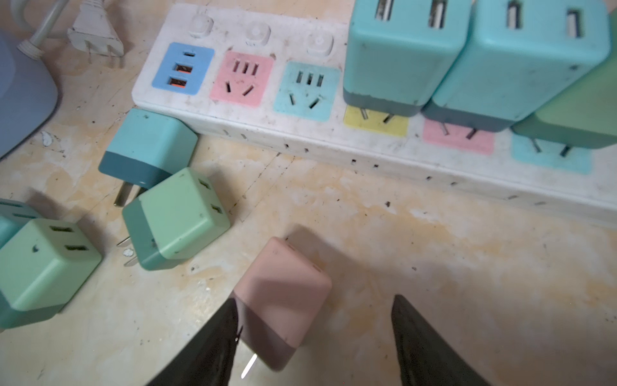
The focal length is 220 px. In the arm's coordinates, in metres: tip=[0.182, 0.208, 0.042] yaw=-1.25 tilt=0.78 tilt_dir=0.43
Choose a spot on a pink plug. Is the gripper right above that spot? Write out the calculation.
Pink plug: pixel (281, 301)
Going straight down, the gripper lands at: (313, 310)
Gap right in the image ≈ -0.015 m
Gap up in the image ≈ 0.003 m
Image right, in the arm's axes = (cos(yaw), sin(yaw)) = (cos(-1.25), sin(-1.25)) = (0.315, -0.949)
Image up, in the arm's axes = (-sin(yaw), cos(yaw)) = (0.949, 0.315)
Move = gap right × image right + gap up × image up = -0.015 × (0.315, -0.949) + 0.003 × (0.949, 0.315) = (-0.002, 0.015) m
Target = tip + move = (0.182, 0.208) + (-0.002, 0.015) = (0.180, 0.223) m
Length of the move = √((-0.002)² + 0.015²) = 0.015 m
Lined up (within 0.02 m)? 0.015 < 0.02, so yes
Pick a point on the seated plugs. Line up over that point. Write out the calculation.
Seated plugs: pixel (468, 60)
Going straight down, the gripper lands at: (313, 310)
Gap right in the image ≈ 0.063 m
Gap up in the image ≈ 0.088 m
Image right, in the arm's axes = (cos(yaw), sin(yaw)) = (cos(-1.25), sin(-1.25)) = (0.315, -0.949)
Image up, in the arm's axes = (-sin(yaw), cos(yaw)) = (0.949, 0.315)
Move = gap right × image right + gap up × image up = 0.063 × (0.315, -0.949) + 0.088 × (0.949, 0.315) = (0.103, -0.032) m
Target = tip + move = (0.182, 0.208) + (0.103, -0.032) = (0.285, 0.176) m
Length of the move = √(0.103² + (-0.032)²) = 0.108 m
Lined up to begin with (within 0.02 m)? 0.108 ≥ 0.02, so no
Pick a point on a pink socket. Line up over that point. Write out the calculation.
Pink socket: pixel (241, 78)
Going straight down, the gripper lands at: (313, 310)
Gap right in the image ≈ -0.045 m
Gap up in the image ≈ 0.121 m
Image right, in the arm's axes = (cos(yaw), sin(yaw)) = (cos(-1.25), sin(-1.25)) = (0.315, -0.949)
Image up, in the arm's axes = (-sin(yaw), cos(yaw)) = (0.949, 0.315)
Move = gap right × image right + gap up × image up = -0.045 × (0.315, -0.949) + 0.121 × (0.949, 0.315) = (0.101, 0.081) m
Target = tip + move = (0.182, 0.208) + (0.101, 0.081) = (0.283, 0.289) m
Length of the move = √(0.101² + 0.081²) = 0.129 m
Lined up to begin with (within 0.02 m)? 0.129 ≥ 0.02, so no
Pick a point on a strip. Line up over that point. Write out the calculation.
Strip: pixel (301, 134)
Going straight down, the gripper lands at: (313, 310)
Gap right in the image ≈ -0.007 m
Gap up in the image ≈ 0.084 m
Image right, in the arm's axes = (cos(yaw), sin(yaw)) = (cos(-1.25), sin(-1.25)) = (0.315, -0.949)
Image up, in the arm's axes = (-sin(yaw), cos(yaw)) = (0.949, 0.315)
Move = gap right × image right + gap up × image up = -0.007 × (0.315, -0.949) + 0.084 × (0.949, 0.315) = (0.078, 0.033) m
Target = tip + move = (0.182, 0.208) + (0.078, 0.033) = (0.260, 0.241) m
Length of the move = √(0.078² + 0.033²) = 0.085 m
Lined up to begin with (within 0.02 m)? 0.085 ≥ 0.02, so no
